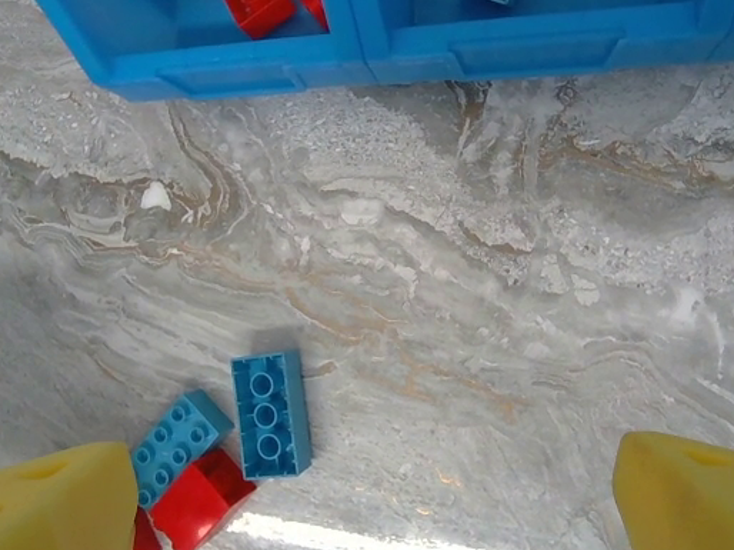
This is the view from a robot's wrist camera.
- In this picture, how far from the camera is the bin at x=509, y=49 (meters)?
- 0.245 meters
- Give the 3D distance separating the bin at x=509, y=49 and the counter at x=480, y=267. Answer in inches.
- 4.3 inches
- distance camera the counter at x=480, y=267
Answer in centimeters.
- 29.3 centimeters
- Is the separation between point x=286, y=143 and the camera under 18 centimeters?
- No
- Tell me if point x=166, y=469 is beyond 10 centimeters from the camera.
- Yes
